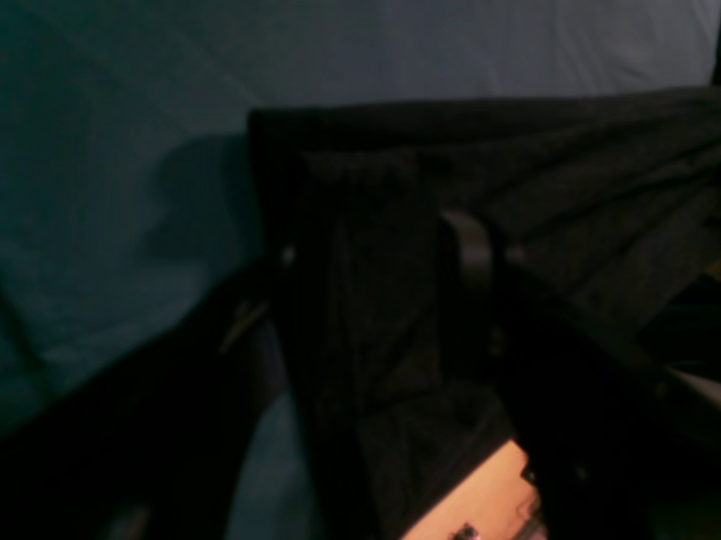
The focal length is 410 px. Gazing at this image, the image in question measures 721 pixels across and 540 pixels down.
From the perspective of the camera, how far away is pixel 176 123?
138 mm

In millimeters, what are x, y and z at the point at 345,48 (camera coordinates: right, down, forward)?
(-6, -88, 164)

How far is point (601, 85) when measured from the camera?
26.8 cm

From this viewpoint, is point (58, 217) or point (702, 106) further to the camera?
point (702, 106)

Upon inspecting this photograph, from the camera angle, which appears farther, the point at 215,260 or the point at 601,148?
the point at 601,148

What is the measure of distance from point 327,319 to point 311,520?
10.0 cm

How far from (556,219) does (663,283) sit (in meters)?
0.221

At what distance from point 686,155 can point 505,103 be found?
262 mm

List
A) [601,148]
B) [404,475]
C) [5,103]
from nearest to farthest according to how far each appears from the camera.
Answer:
[5,103]
[404,475]
[601,148]

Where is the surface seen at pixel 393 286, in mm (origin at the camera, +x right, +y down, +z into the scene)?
(15, 8, 181)

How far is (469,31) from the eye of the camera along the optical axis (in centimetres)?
19.7

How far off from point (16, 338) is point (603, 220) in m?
0.321

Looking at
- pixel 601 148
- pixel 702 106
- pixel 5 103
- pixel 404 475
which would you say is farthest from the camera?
pixel 702 106

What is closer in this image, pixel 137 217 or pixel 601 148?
pixel 137 217

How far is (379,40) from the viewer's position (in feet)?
0.563

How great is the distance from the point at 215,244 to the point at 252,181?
0.086 ft

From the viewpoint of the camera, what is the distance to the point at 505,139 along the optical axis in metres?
0.204

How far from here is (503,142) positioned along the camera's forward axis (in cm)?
20.4

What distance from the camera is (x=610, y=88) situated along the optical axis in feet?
0.899

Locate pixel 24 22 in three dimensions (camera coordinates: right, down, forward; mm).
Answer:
(-89, -66, 115)

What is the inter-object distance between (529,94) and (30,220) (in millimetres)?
233

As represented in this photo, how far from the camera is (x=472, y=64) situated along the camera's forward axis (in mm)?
202

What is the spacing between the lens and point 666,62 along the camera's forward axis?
1.038ft
